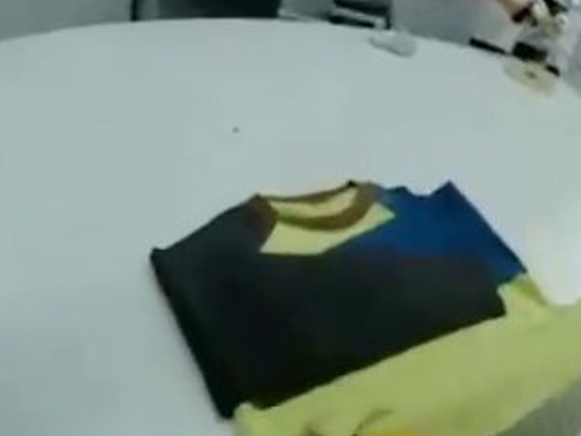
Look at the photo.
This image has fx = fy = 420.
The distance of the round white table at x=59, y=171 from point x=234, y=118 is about 245mm.
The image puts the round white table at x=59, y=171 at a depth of 412mm.
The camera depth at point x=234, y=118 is 557mm.
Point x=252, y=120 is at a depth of 564mm.
